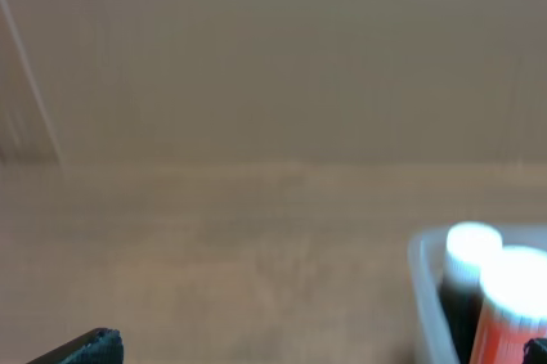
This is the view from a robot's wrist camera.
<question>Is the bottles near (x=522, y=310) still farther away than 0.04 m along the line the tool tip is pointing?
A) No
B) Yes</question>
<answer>B) Yes</answer>
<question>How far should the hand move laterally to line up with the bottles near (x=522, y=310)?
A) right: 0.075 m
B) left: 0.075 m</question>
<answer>A) right: 0.075 m</answer>
